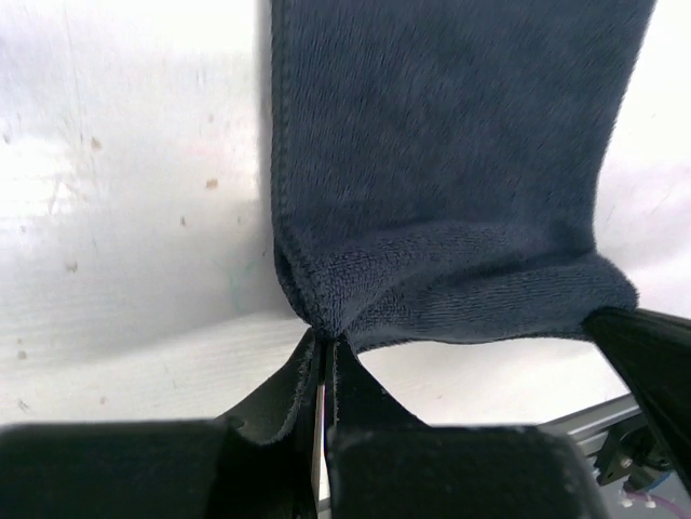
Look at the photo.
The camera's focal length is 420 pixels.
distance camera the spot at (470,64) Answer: 146 millimeters
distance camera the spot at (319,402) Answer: 86 millimeters
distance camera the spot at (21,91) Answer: 106 millimeters
